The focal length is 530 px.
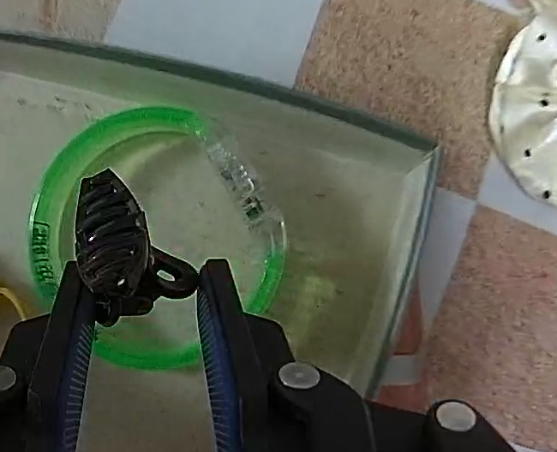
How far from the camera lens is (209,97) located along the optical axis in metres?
0.140

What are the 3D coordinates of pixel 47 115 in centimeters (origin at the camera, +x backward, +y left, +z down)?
(-16.1, 7.6, -3.6)

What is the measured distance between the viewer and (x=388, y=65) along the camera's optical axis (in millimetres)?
158

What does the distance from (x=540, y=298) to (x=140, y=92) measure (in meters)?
0.140

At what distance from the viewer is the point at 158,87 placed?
14.3 cm

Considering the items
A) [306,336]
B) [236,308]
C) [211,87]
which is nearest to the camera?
[236,308]

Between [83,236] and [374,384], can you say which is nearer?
[83,236]

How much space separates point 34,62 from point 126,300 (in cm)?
8.8

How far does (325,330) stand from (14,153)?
11.6 centimetres

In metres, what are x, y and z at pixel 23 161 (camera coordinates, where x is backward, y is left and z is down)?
(-0.160, 0.084, -0.020)

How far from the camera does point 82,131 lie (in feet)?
0.524

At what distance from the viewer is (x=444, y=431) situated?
0.075 metres

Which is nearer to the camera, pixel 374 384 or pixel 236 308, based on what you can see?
pixel 236 308

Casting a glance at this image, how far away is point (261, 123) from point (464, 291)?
0.261 feet

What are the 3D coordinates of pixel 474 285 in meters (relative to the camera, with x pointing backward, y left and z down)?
(-0.153, -0.060, 0.019)

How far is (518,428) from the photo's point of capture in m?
0.150

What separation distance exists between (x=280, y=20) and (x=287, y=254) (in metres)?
0.074

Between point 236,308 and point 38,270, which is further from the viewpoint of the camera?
point 38,270

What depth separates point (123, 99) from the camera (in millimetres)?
158

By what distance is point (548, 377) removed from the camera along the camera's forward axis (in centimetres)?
15.0

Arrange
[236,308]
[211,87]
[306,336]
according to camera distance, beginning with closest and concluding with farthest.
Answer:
[236,308] < [211,87] < [306,336]

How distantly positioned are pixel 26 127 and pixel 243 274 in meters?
0.088

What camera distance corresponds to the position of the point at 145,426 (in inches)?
6.02
